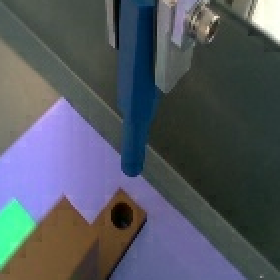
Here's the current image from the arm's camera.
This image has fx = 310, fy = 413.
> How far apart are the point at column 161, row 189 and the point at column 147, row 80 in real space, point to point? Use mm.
211 millimeters
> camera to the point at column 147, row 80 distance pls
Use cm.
14.8 centimeters
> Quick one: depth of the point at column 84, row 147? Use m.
0.298 meters
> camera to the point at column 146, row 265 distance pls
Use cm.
25.4 centimeters
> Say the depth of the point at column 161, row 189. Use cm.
34.9 centimeters
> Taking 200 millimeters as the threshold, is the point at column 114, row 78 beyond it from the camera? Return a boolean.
true
